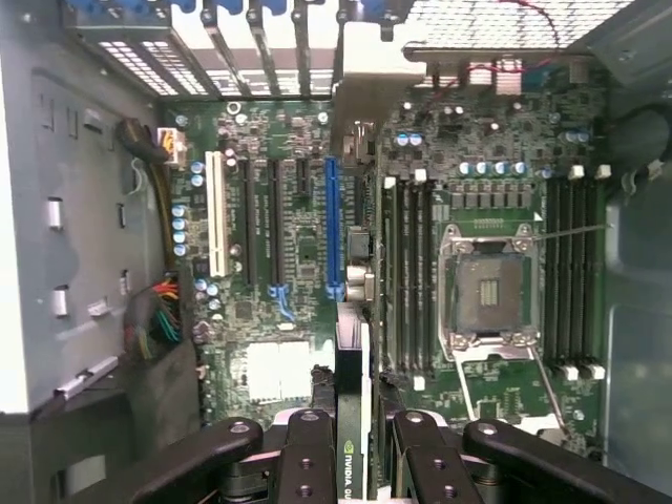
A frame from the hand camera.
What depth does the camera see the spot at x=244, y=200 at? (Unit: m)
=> 0.290
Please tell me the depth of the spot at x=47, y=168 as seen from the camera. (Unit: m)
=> 0.172
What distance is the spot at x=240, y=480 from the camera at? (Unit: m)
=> 0.092
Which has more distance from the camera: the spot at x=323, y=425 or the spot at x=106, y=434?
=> spot at x=106, y=434
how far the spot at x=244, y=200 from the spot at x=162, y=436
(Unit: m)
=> 0.156
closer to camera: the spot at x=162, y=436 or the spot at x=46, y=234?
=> spot at x=46, y=234
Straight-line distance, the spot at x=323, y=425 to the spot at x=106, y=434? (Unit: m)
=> 0.129
